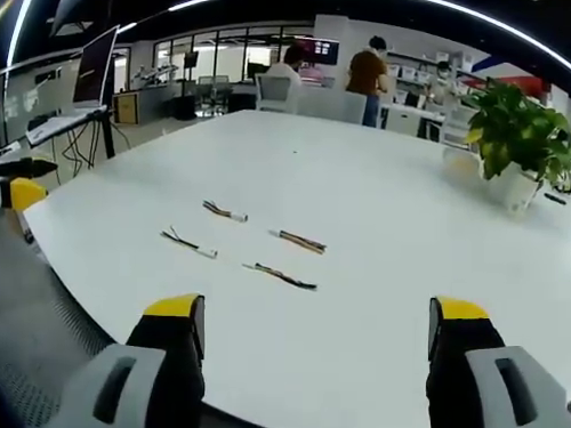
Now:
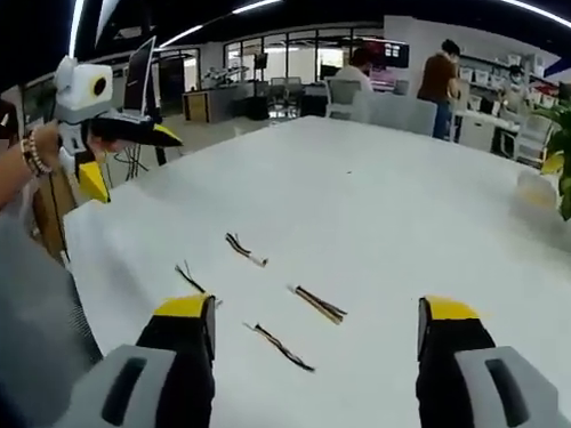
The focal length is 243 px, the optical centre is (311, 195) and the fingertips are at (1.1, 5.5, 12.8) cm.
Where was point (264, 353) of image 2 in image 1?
[268, 283]
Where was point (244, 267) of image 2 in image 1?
[228, 224]
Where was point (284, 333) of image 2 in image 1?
[281, 266]
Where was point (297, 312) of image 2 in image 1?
[285, 249]
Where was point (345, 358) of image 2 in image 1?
[337, 277]
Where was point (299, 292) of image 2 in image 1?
[283, 235]
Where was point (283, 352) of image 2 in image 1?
[285, 279]
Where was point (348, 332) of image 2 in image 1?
[333, 259]
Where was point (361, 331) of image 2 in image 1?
[343, 258]
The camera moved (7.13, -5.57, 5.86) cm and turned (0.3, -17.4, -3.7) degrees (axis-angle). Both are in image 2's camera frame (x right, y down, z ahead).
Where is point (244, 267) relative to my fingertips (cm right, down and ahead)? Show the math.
Match in image 1: (228, 224)
Lens distortion: small
Corrected for the turn = (228, 224) rotated by (-0.3, 17.4, 3.7) degrees = (303, 221)
Parallax in x = 303 - 244 = 59 px
Pixels from centre = 303 - 311 = -8 px
Depth = (focal length * move right - pixels from centre * move ahead) / parallax = (243 * 7.13 - (-8) * 5.86) / 59 = (1732.59 - (-46.88)) / 59 = 1779.47 / 59 = 30.2 cm
Right of the camera ~ -8.7 cm
Down from the camera ~ 9.5 cm
Offset = (right, down, depth) - fingertips = (-8.7, 9.5, 30.2) - (1.1, 5.5, 12.8) = (-9.8, 4.0, 17.4) cm
Between the fingers? no
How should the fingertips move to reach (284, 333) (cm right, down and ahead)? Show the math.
Match in image 1: (281, 266)
Lens distortion: noticeable, but triangulation still works here
Corrected for the turn = (281, 266) rotated by (-0.3, 17.4, 3.7) degrees = (351, 268)
Parallax in x = 351 - 284 = 67 px
Pixels from centre = 351 - 311 = 40 px
Depth = (focal length * move right - pixels from centre * move ahead) / parallax = (243 * 7.13 - 40 * 5.86) / 67 = (1732.59 - 234.4) / 67 = 1498.19 / 67 = 22.4 cm
Right of the camera ~ -2.7 cm
Down from the camera ~ 14.5 cm
Offset = (right, down, depth) - fingertips = (-2.7, 14.5, 22.4) - (1.1, 5.5, 12.8) = (-3.8, 9.0, 9.6) cm
Between the fingers? no
